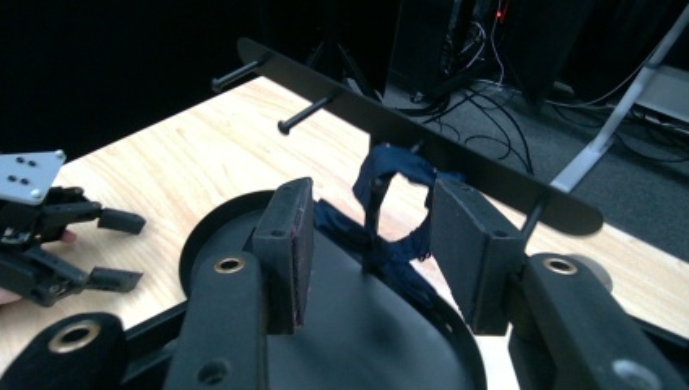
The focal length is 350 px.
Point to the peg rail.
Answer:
(454, 153)

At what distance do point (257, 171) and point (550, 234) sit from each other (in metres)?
0.34

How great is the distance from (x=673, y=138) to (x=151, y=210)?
6.670ft

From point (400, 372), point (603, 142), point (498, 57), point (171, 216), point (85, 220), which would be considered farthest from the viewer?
point (498, 57)

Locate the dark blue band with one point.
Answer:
(395, 213)

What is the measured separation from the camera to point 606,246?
36.6cm

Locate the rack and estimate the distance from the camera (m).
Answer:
(423, 138), 0.190 m

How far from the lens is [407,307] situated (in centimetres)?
31.7

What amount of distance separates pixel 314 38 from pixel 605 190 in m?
1.29

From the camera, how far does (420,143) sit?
0.626ft

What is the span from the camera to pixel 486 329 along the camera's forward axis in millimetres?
81

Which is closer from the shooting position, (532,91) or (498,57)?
(532,91)

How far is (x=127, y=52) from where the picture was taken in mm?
838

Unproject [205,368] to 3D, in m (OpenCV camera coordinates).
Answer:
(-0.019, 0.023, 0.048)

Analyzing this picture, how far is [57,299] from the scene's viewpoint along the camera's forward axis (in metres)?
0.28

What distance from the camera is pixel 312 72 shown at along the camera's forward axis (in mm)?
219

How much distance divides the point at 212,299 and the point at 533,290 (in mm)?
58

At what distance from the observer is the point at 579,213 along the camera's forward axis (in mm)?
158

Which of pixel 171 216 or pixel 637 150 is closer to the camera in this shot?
pixel 171 216

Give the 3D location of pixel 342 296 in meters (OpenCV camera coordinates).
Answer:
(-0.002, 0.094, 0.325)
